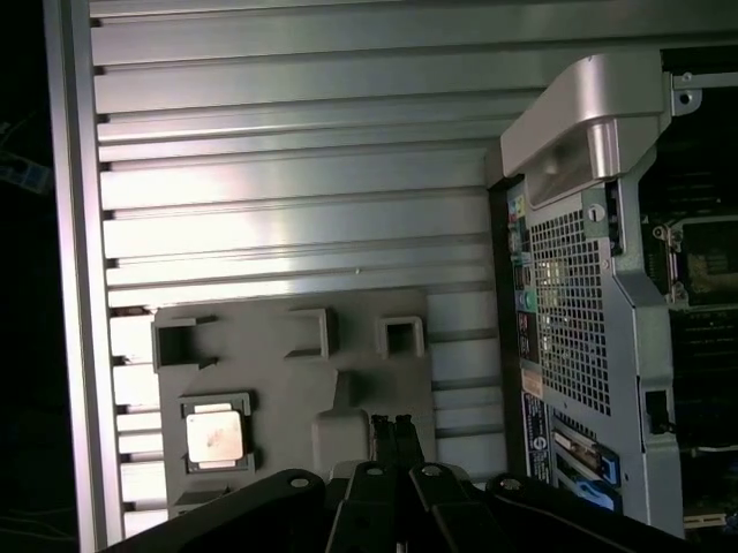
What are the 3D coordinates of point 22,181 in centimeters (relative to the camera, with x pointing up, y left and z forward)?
(27.3, 90.5, 118.7)

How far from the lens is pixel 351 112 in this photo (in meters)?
0.375

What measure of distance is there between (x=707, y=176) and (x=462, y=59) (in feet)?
0.716

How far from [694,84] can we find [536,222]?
0.116m

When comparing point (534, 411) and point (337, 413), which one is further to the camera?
point (534, 411)

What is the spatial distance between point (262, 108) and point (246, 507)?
34.5 cm

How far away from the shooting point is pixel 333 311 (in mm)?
370

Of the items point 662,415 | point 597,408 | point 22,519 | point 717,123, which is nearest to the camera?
point 662,415

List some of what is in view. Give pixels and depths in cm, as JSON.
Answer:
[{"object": "cpu", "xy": [213, 437], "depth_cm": 35.0}]

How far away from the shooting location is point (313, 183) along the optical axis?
37.4 cm

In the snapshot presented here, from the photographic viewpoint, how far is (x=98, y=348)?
0.370 metres

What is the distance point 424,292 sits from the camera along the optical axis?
0.375 meters

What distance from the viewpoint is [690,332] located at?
0.360 meters

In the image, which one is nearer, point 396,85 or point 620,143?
point 620,143

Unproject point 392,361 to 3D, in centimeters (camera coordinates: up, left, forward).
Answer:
(-6.1, -2.1, 37.0)

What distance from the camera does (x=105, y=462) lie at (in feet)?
1.211

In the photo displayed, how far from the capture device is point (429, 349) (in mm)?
373

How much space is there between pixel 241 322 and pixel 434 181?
0.194 metres
